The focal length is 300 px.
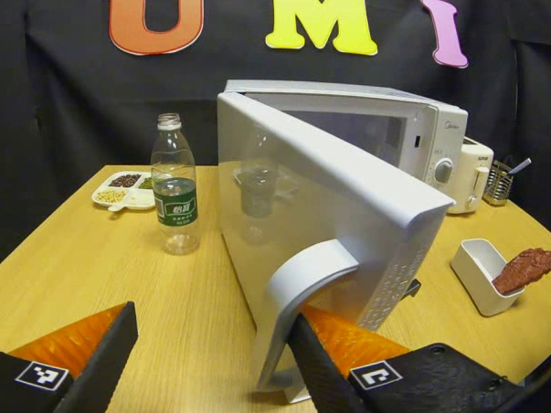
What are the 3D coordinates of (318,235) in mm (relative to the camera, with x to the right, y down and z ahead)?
(24, 18, 156)

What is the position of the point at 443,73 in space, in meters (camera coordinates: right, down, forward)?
(0.612, -0.483, 0.787)

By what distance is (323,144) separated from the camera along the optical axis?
15.9 centimetres

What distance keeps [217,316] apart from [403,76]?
2.957 feet

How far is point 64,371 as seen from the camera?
0.06 m

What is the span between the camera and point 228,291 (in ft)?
1.14

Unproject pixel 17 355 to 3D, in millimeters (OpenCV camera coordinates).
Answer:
(-91, 70, 63)

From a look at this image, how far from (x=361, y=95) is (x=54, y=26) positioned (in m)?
0.82

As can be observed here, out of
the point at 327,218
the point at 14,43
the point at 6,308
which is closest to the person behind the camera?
the point at 327,218

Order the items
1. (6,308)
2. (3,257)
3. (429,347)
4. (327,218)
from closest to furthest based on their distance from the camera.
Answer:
1. (429,347)
2. (327,218)
3. (6,308)
4. (3,257)

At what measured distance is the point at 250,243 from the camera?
0.945ft

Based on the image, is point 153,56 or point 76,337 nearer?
point 76,337

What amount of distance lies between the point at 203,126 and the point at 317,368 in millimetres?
745

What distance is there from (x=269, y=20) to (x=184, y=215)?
664 mm

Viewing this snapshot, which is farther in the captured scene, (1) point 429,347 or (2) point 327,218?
(2) point 327,218

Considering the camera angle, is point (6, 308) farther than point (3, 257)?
No

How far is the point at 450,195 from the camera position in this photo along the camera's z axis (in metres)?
0.53

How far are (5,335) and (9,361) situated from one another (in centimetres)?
27.9

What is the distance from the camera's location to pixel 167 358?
24.2 centimetres

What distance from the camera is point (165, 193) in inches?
14.12

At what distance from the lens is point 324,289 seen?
0.409 feet

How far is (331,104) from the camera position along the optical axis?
15.06 inches

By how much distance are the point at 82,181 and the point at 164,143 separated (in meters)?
0.58
